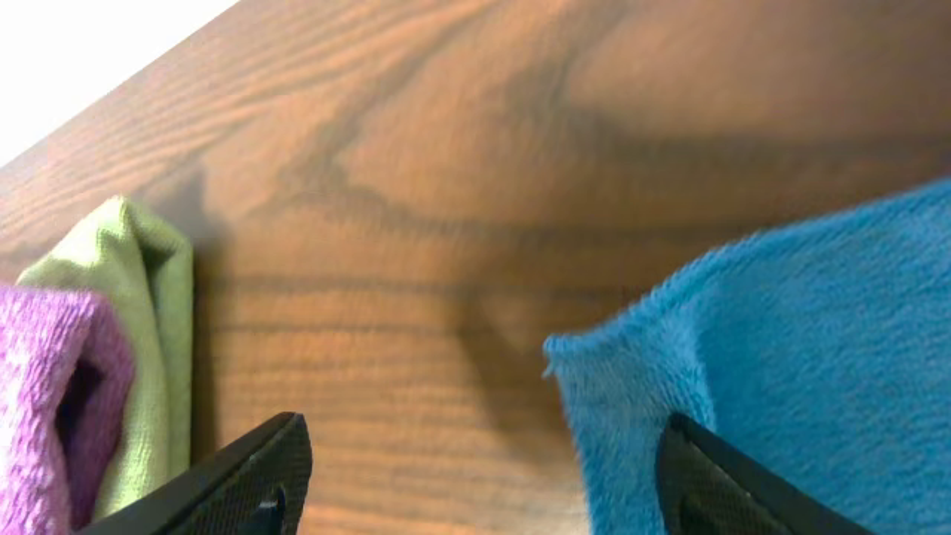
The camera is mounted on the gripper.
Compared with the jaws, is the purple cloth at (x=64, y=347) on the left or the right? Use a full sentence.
To center on the purple cloth at (x=64, y=347), the arm must translate left.
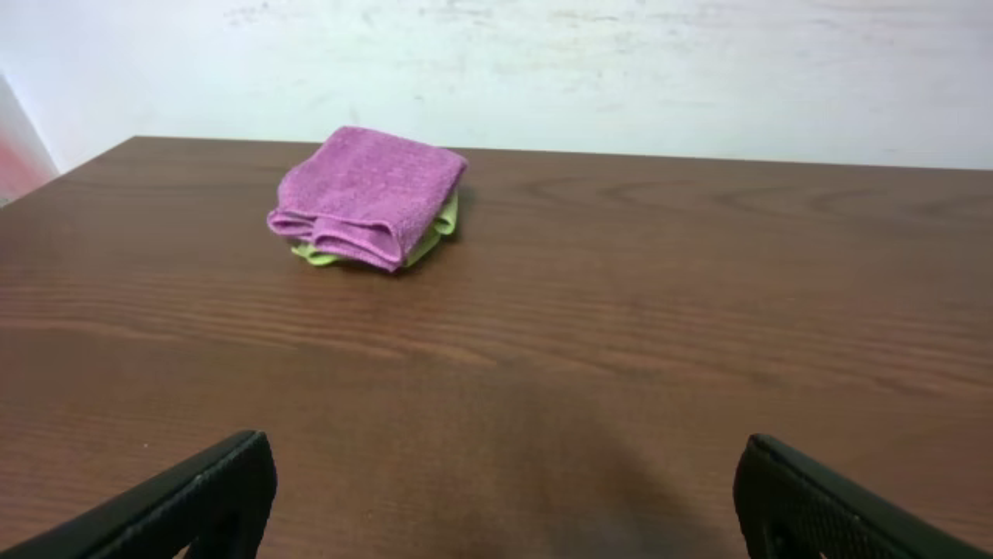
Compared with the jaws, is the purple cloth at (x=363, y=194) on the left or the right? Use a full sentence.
To center on the purple cloth at (x=363, y=194), the arm must translate left.
